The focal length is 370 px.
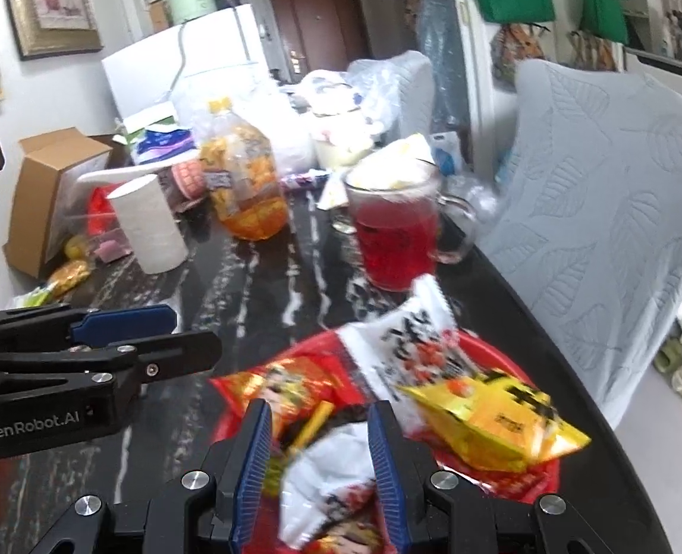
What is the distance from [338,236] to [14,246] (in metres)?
0.613

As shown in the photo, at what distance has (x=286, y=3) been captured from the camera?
3.000m

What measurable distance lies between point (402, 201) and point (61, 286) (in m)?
0.561

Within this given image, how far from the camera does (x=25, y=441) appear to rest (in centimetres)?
6.8

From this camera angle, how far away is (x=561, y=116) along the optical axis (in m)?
0.479

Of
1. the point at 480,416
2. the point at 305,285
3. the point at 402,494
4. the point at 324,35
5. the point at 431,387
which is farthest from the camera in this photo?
the point at 324,35

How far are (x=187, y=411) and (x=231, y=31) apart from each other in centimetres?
109.9

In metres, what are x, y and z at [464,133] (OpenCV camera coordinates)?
(0.735, -0.866, 1.989)

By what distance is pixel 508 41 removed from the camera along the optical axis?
4.971ft

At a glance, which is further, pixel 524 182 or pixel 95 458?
pixel 524 182

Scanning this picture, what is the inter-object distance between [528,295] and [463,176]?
5.248 ft

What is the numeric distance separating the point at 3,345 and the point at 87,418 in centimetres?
9.0

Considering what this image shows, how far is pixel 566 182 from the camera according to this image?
48.2cm

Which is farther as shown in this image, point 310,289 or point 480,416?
point 310,289

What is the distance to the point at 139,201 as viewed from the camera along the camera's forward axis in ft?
1.373

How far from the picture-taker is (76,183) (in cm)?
53.8

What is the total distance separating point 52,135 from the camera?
52.2cm

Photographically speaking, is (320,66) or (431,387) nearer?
(431,387)

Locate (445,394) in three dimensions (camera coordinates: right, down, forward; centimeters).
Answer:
(4.8, 5.2, 15.5)

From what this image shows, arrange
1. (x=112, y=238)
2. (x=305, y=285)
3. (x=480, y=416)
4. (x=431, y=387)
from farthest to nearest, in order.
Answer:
1. (x=112, y=238)
2. (x=305, y=285)
3. (x=431, y=387)
4. (x=480, y=416)

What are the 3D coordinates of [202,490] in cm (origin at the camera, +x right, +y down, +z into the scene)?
(-3.1, 4.7, 6.8)

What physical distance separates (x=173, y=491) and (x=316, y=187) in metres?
0.578

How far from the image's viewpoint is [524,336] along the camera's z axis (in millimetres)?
279
